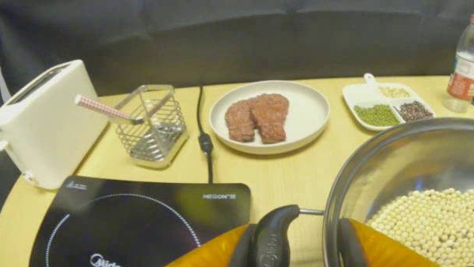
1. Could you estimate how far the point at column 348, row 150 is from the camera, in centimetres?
About 35.3 centimetres from the camera.
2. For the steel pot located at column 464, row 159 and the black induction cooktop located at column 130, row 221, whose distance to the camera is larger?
The black induction cooktop sits farther back.
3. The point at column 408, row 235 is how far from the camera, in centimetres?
It's about 15.8 centimetres away.
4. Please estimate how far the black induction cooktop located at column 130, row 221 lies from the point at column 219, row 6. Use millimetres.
Estimated: 477 millimetres.
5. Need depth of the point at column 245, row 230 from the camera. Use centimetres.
The depth is 13.7 centimetres.
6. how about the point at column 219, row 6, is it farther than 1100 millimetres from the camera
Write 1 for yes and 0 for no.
0
